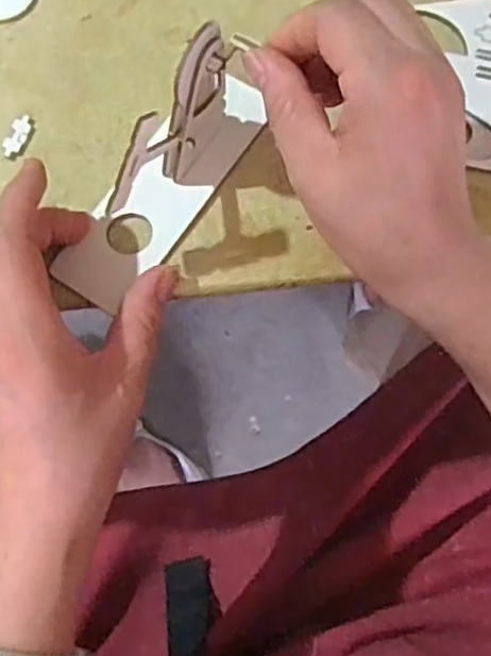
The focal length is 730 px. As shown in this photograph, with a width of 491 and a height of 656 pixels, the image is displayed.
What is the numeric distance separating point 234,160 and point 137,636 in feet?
1.12

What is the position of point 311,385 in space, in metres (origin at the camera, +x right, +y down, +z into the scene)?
(0.100, 0.086, 1.110)

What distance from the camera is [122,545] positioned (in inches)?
22.26

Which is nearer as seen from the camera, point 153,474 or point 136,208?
point 136,208

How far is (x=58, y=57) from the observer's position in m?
0.40

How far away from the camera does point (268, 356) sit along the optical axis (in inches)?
44.02

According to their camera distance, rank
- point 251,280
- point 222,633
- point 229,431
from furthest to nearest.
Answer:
point 229,431, point 222,633, point 251,280

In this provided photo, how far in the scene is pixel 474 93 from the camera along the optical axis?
0.39 meters

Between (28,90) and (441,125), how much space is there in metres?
0.23

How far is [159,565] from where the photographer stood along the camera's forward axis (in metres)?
0.56

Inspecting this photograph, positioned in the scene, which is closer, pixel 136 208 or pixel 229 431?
pixel 136 208

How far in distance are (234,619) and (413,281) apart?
283 millimetres

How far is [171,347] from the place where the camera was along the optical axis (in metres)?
1.09

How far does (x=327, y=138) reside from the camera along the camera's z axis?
0.30 metres

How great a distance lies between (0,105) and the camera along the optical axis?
39.0 centimetres

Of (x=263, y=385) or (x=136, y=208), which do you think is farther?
(x=263, y=385)

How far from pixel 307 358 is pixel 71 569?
82.0cm

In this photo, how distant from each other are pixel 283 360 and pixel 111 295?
77.5 centimetres

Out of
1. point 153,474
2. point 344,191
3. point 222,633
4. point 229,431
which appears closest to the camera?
point 344,191

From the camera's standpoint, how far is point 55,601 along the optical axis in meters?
0.31

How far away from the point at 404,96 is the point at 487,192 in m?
0.13

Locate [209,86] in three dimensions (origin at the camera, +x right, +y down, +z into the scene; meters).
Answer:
(-0.018, -0.119, 0.355)

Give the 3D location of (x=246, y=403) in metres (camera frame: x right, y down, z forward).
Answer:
(0.000, 0.114, 1.103)
